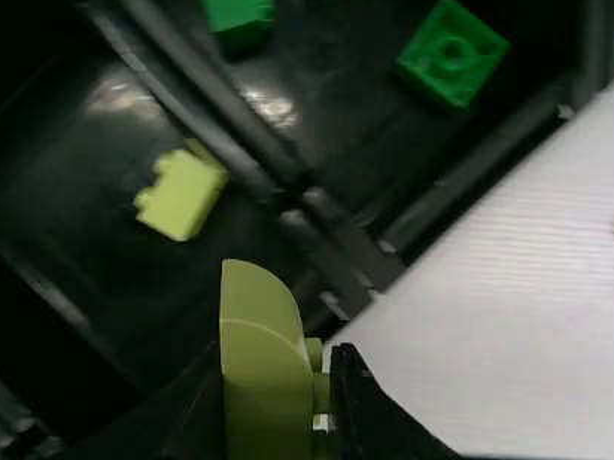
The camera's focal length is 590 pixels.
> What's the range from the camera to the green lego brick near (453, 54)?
0.234 m.
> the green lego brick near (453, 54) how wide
0.034 m.
